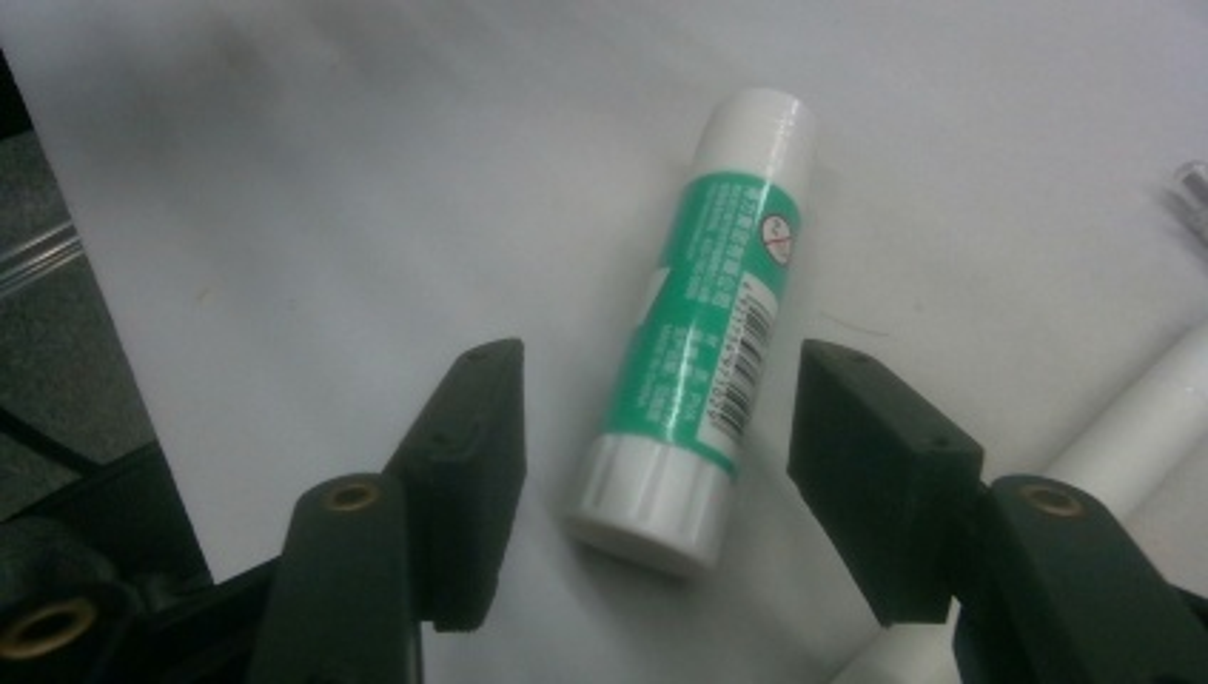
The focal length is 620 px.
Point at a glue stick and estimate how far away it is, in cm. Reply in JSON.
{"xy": [659, 468], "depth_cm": 9.4}
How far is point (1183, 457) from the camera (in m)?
0.108
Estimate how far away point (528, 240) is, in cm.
14.4
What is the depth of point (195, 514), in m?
0.116
